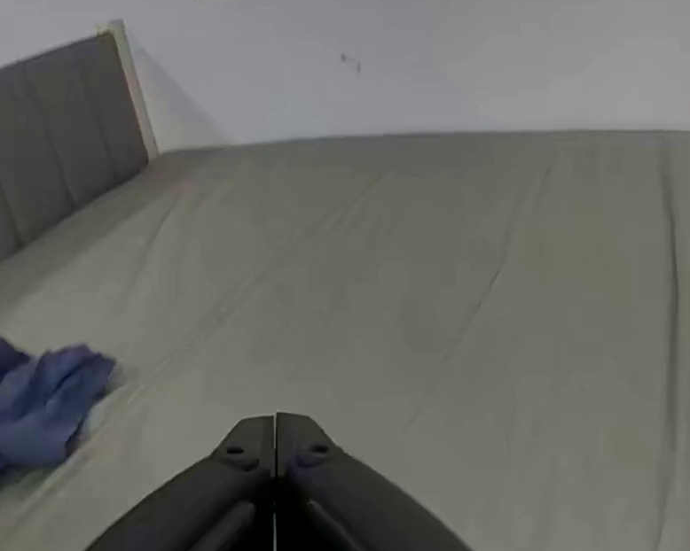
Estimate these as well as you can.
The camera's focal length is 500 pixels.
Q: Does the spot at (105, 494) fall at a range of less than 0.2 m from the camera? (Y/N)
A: N
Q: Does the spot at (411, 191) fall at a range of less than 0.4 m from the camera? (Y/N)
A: N
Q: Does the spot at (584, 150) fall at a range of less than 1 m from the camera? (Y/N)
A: Y
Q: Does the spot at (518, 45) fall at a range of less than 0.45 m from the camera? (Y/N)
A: N
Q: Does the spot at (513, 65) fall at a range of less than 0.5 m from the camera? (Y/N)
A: N
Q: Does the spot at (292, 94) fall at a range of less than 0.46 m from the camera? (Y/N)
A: N
